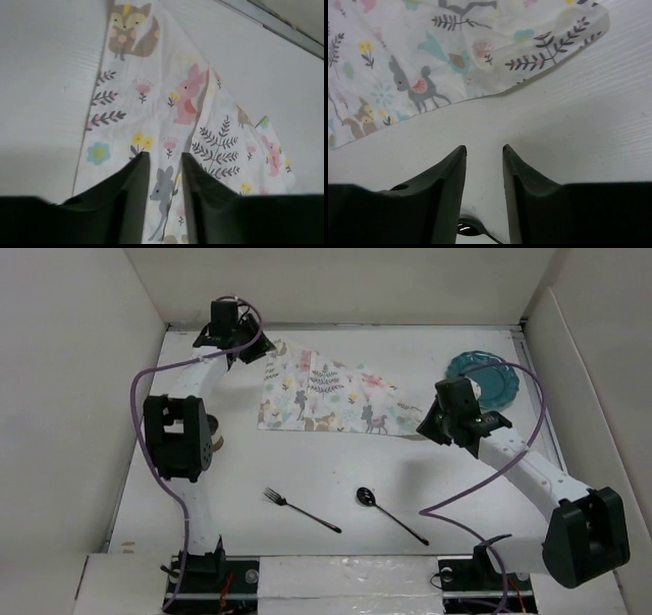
The surface at (187, 133) lies at roughly 31.9cm from the camera.
The surface at (121, 177) has a depth from the camera of 10.0cm.
The range from the camera to the surface at (151, 159) is 29.7cm.
Of the surface at (175, 173) and the surface at (12, 33), nearest the camera position is the surface at (12, 33).
Ranking the surface at (121, 171) and the cloth @ (160, 85) by depth, the farther comes out as the cloth @ (160, 85).
The surface at (95, 62) sits 26.1cm from the camera.
